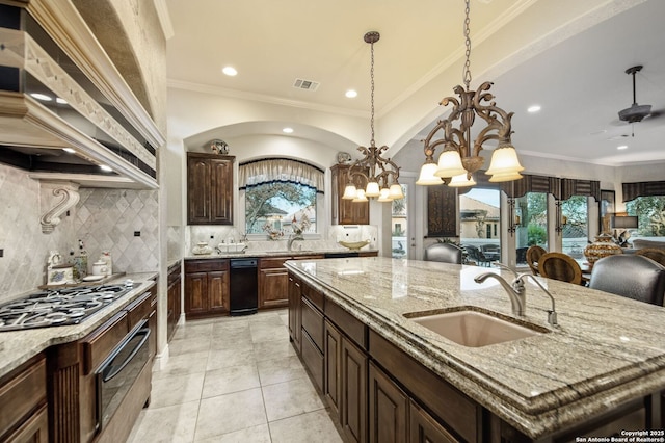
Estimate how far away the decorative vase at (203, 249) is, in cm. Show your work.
Endpoints: (191, 250), (213, 249)
Physical size ≈ 33.5 cm
Size in pixels = √((213 - 191)² + (250 - 249)²) = 22 px
Focal length ≈ 280 px
Distance = focal length × physical size / size in pixels = 280 × 33.5 / 22 = 426.4 cm
